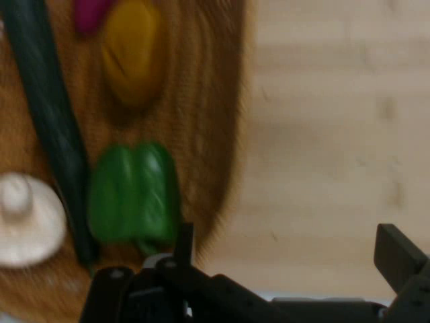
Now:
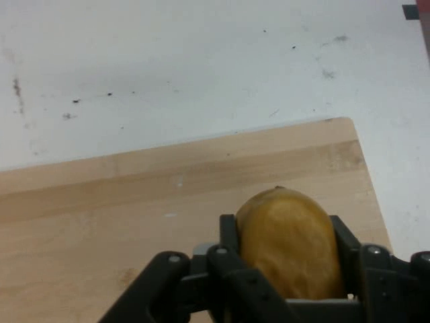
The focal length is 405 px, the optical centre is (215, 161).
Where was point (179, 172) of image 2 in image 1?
out of view
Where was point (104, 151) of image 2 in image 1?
out of view
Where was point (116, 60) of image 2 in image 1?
out of view
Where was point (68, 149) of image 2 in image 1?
out of view
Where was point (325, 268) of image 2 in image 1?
out of view
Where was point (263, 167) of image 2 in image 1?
out of view
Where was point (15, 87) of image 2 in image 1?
out of view
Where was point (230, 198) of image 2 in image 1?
out of view
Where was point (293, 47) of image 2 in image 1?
out of view
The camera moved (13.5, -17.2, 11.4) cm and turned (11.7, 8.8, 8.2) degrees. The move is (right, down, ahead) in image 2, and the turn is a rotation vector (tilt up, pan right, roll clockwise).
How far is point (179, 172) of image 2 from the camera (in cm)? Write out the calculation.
In image 1: out of view, so can't triangulate
Estimated depth ≈ 31.2 cm
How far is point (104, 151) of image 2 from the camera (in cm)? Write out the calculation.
In image 1: out of view, so can't triangulate
Estimated depth ≈ 33.2 cm
